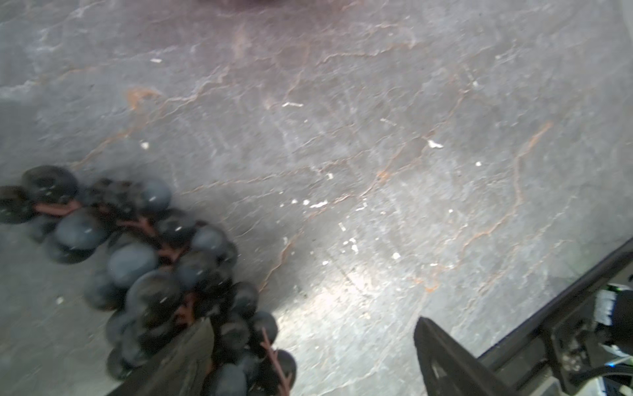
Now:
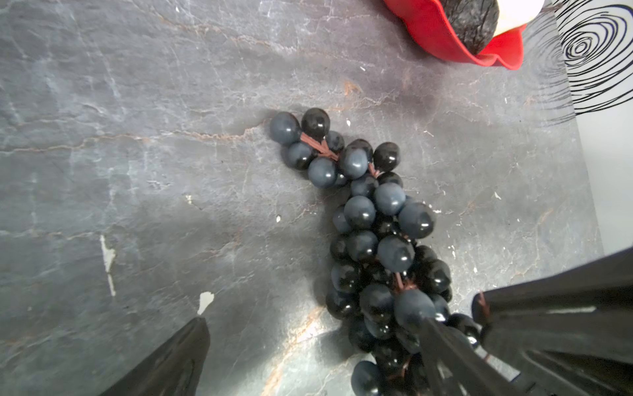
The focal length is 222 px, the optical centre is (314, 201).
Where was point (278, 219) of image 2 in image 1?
[60, 300]
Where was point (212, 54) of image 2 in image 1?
out of view
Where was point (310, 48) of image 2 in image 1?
[58, 70]
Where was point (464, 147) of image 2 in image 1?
[364, 98]
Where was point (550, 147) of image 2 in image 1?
[549, 30]
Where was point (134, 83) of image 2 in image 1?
out of view
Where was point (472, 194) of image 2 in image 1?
[384, 160]
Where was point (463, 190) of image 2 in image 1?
[367, 159]
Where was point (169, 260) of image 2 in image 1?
out of view
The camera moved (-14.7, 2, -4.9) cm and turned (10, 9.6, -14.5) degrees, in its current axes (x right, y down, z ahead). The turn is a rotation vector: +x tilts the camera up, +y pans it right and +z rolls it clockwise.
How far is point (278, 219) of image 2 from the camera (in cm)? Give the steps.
Same point in image 1: (60, 300)
Lens distortion: small, but non-square pixels can throw off triangulation
Depth by eye ≈ 13.8 cm
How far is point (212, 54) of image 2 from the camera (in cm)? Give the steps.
Same point in image 1: out of view, so can't triangulate
Depth by eye ≈ 13.2 cm
